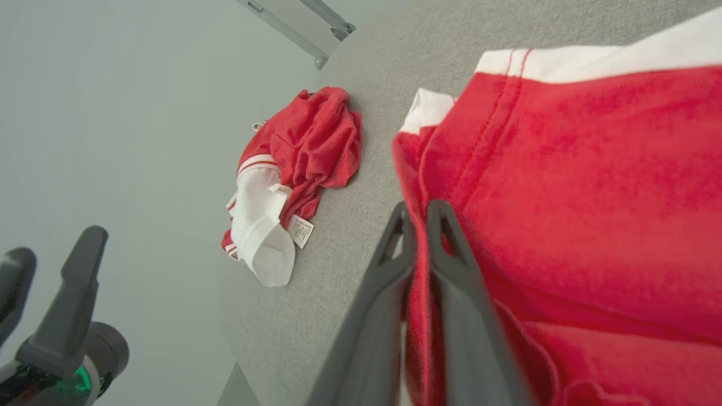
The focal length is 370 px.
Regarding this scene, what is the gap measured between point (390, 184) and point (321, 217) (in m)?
0.096

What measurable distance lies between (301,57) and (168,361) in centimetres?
79.8

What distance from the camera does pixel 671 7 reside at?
14.6 cm

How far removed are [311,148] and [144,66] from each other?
0.712 meters

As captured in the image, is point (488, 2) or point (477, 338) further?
point (488, 2)

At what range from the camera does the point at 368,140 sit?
1.063 ft

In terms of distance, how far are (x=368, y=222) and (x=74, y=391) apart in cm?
18.4

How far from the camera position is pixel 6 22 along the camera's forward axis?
71.7 cm

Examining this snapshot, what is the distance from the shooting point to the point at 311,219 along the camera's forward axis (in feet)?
1.178

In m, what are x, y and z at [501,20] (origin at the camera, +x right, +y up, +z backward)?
(0.099, 0.130, -0.246)

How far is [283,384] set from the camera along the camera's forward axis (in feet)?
1.021

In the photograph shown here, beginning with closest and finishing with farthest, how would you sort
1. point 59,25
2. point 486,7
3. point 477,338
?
point 477,338
point 486,7
point 59,25

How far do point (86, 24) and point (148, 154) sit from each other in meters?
0.283

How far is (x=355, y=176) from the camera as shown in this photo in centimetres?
31.8

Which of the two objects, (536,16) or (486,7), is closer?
(536,16)

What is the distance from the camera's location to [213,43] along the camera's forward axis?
886 mm

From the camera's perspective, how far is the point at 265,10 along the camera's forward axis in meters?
0.924

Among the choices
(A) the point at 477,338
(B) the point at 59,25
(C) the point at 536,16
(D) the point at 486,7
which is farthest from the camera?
(B) the point at 59,25

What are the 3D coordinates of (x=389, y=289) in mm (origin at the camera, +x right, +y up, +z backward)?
(6, -17, -74)

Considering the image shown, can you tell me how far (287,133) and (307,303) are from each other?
0.152 meters

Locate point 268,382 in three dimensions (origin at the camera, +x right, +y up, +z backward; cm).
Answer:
(-7.8, -15.3, -33.7)

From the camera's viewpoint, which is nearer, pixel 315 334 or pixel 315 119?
pixel 315 334

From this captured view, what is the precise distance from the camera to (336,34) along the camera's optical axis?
40.68 inches
